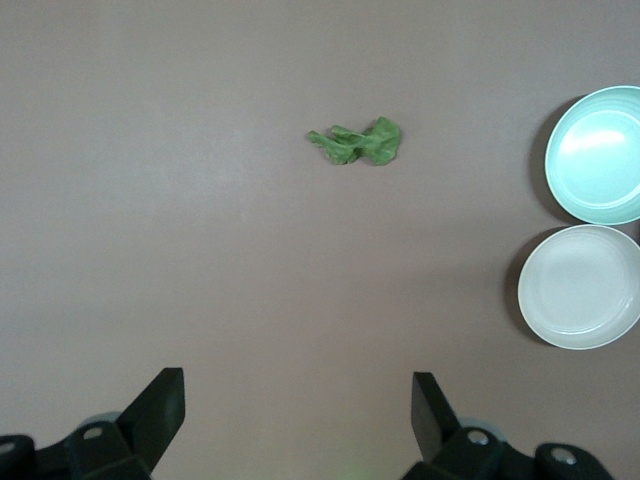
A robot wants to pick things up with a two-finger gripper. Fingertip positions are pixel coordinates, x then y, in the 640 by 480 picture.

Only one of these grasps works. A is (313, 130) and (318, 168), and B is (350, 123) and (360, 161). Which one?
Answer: B

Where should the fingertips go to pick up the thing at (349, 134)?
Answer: [[350, 121], [358, 165]]

